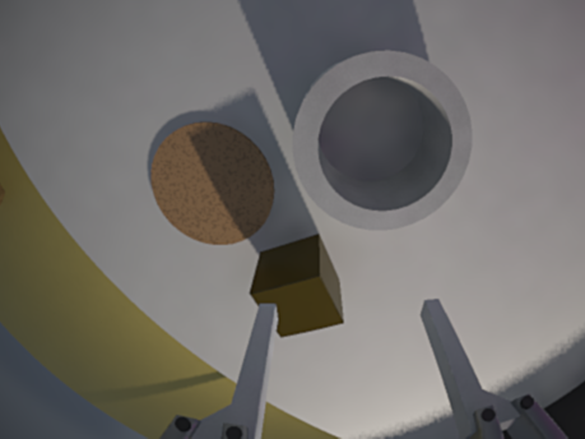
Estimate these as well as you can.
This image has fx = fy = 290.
teleop check: sideways distance from claw to the coaster at <212, 183>?
(A) left 9.2 centimeters
(B) right 9.2 centimeters
=> (A)
teleop check: sideways distance from claw to the roll of tape at <418, 176>?
(A) left 5.2 centimeters
(B) right 5.2 centimeters
=> (B)
teleop check: sideways distance from claw to the block at <298, 286>?
(A) left 2.6 centimeters
(B) right 2.6 centimeters
=> (A)
teleop check: sideways distance from claw to the surface at <398, 255>?
(A) left 5.5 centimeters
(B) right 5.5 centimeters
=> (B)
